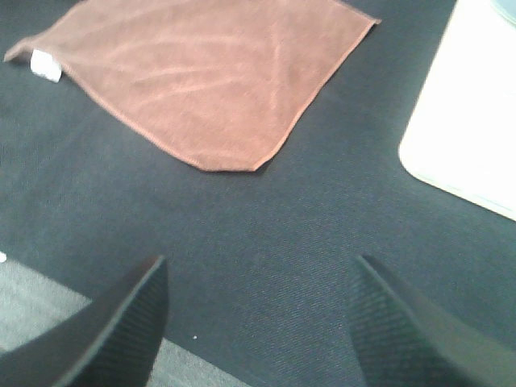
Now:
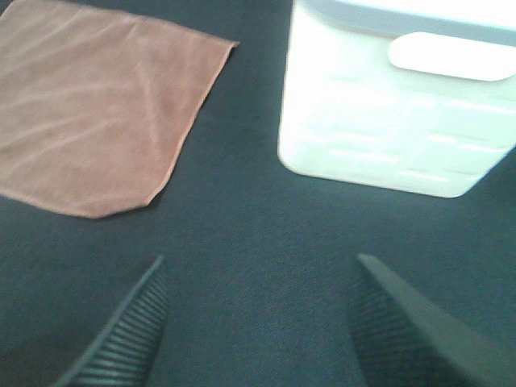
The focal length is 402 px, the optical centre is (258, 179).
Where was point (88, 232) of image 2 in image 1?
[195, 182]
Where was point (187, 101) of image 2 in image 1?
[314, 73]
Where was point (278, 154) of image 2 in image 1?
[398, 151]
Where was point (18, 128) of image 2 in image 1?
[153, 66]
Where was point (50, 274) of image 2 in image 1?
[155, 212]
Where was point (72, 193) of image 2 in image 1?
[188, 141]
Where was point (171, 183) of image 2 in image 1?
[280, 154]
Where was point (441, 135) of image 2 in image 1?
out of view
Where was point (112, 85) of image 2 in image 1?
[245, 41]
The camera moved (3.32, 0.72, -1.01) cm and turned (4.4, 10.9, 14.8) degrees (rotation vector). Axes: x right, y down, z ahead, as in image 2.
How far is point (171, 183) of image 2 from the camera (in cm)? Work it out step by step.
In image 1: (280, 154)
Lens distortion: small
Corrected for the turn = (280, 154) rotated by (-4.4, -10.9, -14.8) degrees = (201, 190)
Disparity in x = 201 − 171 = 30 px
Pixels from centre = 201 − 258 = -57 px
Depth = (focal length × move right − pixels from centre × move ahead) ÷ disparity = (402 × 3.32 − (-57) × (-1.01)) ÷ 30 = (1334.64 − 57.57) ÷ 30 = 1277.07 ÷ 30 = 42.6 cm
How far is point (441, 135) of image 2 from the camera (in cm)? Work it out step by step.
In image 1: out of view, so can't triangulate
Depth ≈ 36.2 cm
